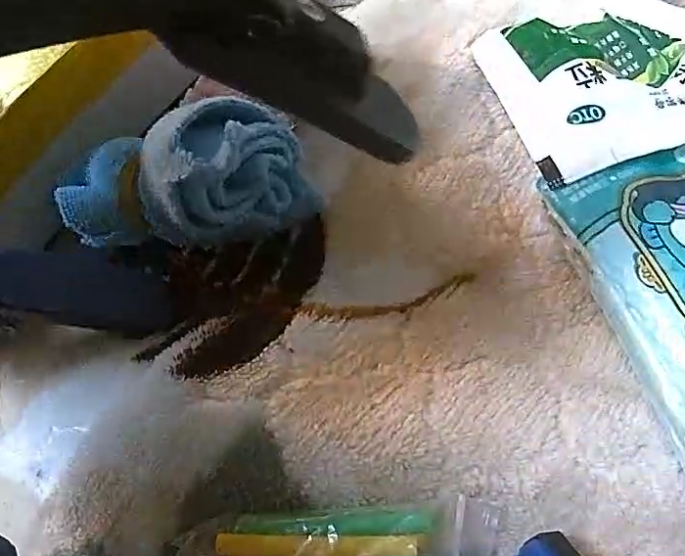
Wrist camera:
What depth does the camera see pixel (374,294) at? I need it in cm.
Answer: 14.2 centimeters
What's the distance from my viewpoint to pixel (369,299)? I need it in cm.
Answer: 14.1 centimeters
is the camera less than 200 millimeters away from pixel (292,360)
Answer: yes
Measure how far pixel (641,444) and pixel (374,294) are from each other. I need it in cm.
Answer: 6.9 centimeters
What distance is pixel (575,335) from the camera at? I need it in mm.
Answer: 125 millimeters
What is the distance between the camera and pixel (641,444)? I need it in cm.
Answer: 10.9 centimeters
